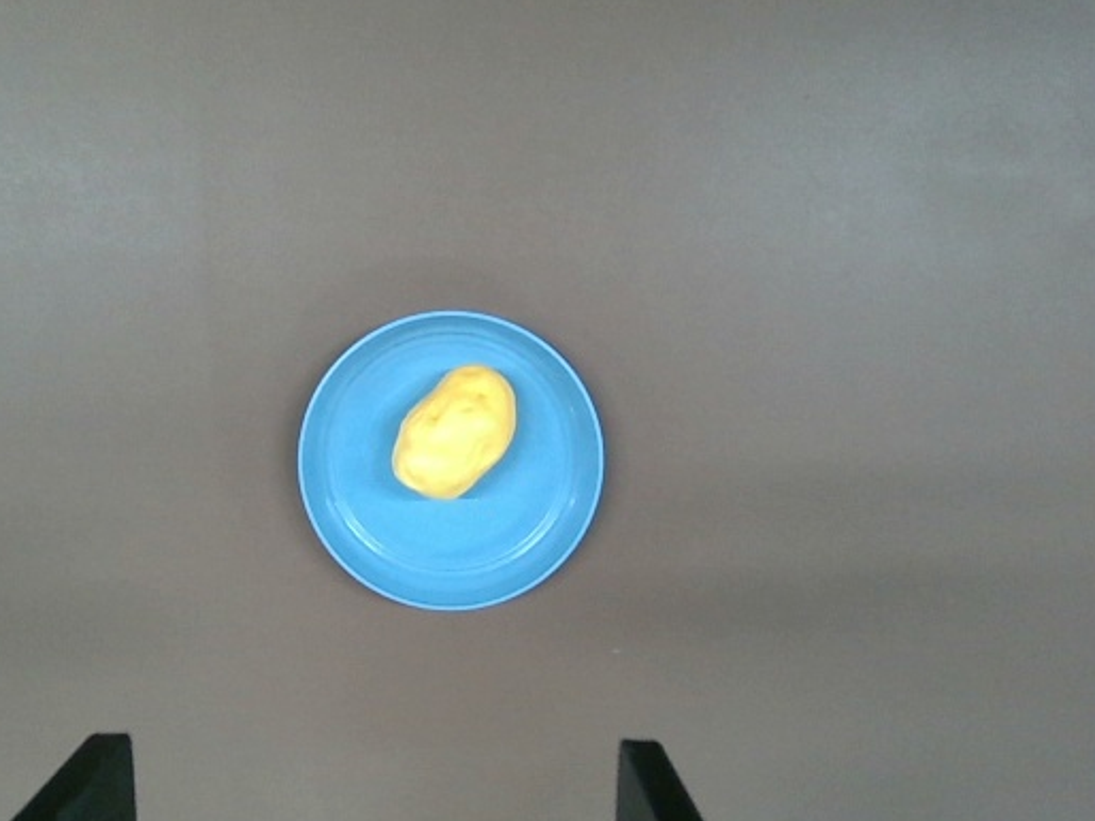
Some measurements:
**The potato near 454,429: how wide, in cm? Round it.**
Best guess: 6cm.

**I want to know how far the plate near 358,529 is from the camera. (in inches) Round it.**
Its depth is about 22in.

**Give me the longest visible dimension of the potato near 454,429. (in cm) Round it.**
Around 9cm, longest side.

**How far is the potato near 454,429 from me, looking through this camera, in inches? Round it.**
Close to 20in.

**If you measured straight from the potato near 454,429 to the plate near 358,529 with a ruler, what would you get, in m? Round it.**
It's about 0.11m.

